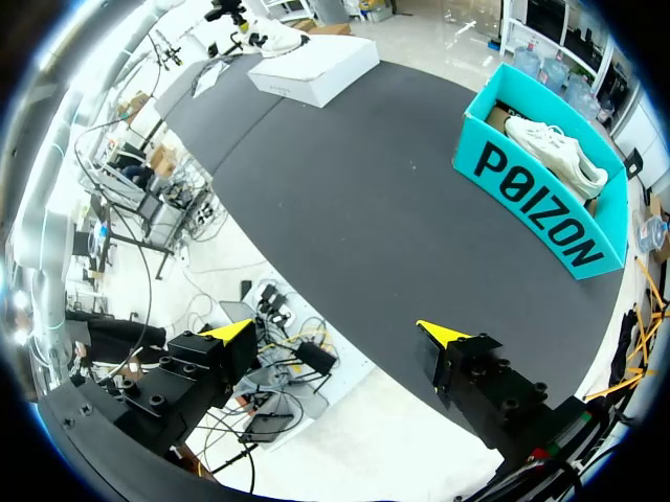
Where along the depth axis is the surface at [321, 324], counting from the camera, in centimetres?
106.2 centimetres, roughly.
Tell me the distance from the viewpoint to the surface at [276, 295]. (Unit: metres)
Approximately 1.131 metres.
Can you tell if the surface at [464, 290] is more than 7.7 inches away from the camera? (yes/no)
Yes
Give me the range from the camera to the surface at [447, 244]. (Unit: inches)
The camera is 14.7 inches from the surface at [447, 244].
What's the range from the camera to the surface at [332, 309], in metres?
It's roughly 0.411 metres from the lens.
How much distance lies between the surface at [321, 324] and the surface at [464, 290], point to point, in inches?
~33.0 inches
